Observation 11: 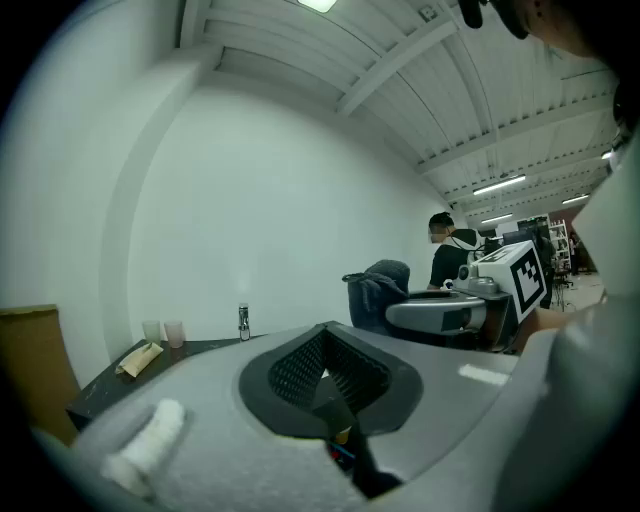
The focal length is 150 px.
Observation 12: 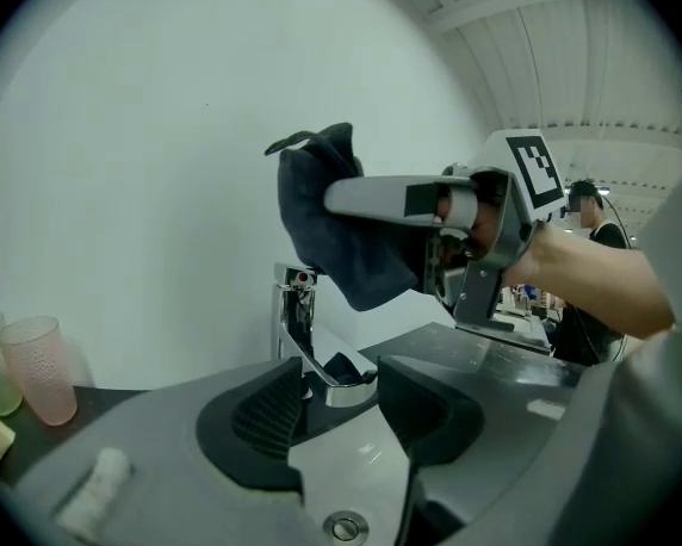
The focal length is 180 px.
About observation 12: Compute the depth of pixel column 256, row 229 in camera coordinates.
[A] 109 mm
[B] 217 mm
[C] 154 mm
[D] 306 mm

B

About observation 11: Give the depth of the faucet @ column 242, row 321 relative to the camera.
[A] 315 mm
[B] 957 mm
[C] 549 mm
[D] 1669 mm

C

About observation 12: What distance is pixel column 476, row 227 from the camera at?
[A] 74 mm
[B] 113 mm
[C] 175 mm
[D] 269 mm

B

